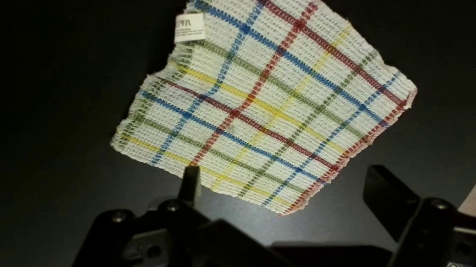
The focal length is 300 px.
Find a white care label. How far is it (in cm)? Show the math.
Location: (190, 31)
Opposite edges: (175, 29), (204, 25)
Apparent size = √((204 - 175)² + (29 - 25)²) = 29 px
Actual size ≈ 2.6 cm
Distance from the camera = focal length × actual size / apparent size = 300 × 2.6 / 29 = 26.9 cm
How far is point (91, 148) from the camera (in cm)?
34.6
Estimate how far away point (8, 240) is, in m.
0.420
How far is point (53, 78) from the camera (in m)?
0.292
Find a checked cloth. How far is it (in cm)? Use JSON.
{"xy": [274, 95], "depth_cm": 33.5}
